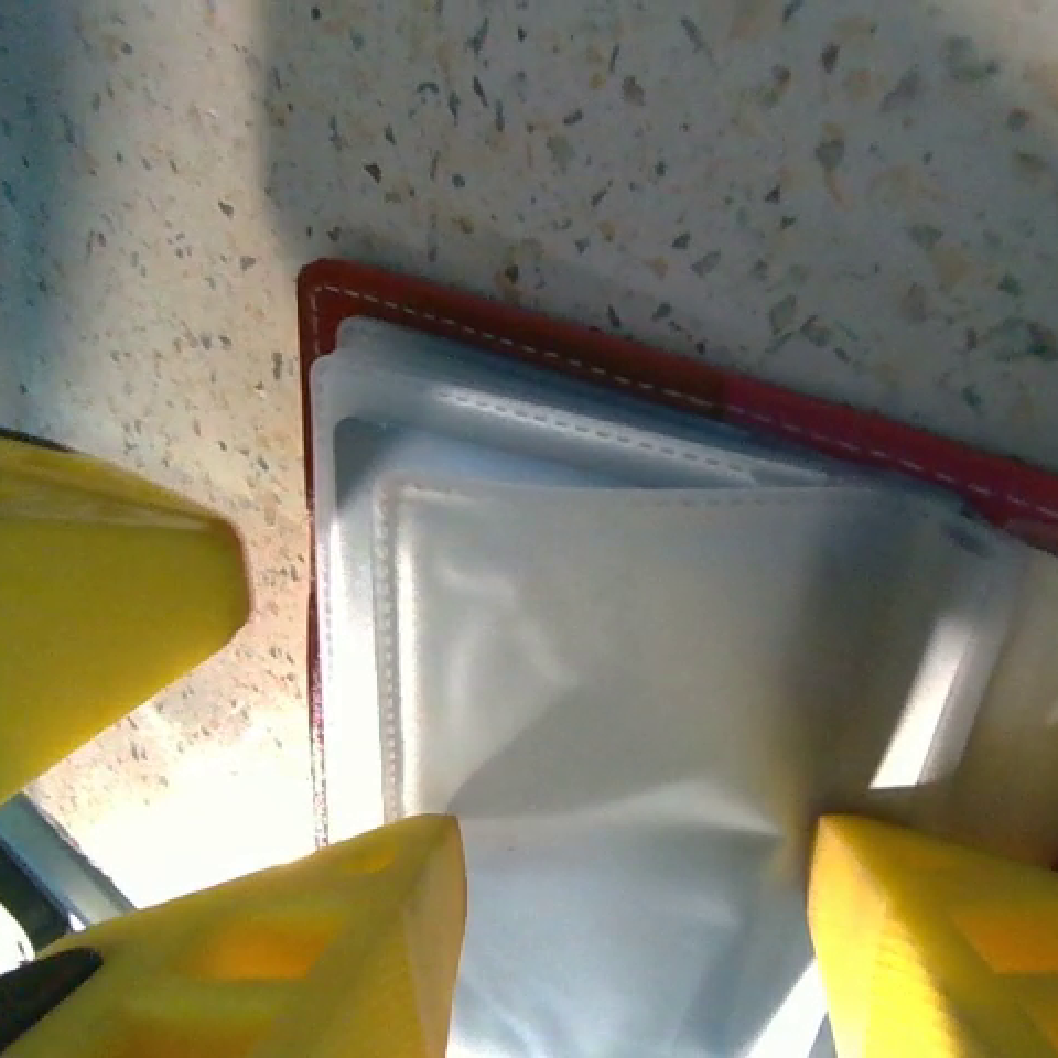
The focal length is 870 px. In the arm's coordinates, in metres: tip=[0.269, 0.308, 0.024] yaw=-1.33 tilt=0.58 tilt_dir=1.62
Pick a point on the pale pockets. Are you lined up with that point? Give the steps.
Pale pockets: at (646, 662)
Where the gripper would land: (680, 813)
Error right in the picture ≈ -0.004 m
Error up in the picture ≈ 0.018 m
Picture right, in the arm's axes = (cos(yaw), sin(yaw)) = (cos(-1.33), sin(-1.33)) = (0.238, -0.971)
Picture up, in the arm's axes = (-sin(yaw), cos(yaw)) = (0.971, 0.238)
Move = error right × picture right + error up × picture up = -0.004 × (0.238, -0.971) + 0.018 × (0.971, 0.238) = (0.017, 0.008) m
Goal = tip + move = (0.269, 0.308) + (0.017, 0.008) = (0.286, 0.316) m
Length of the move = √(0.017² + 0.008²) = 0.019 m
Lined up (within 0.02 m)? 0.019 < 0.02, so yes
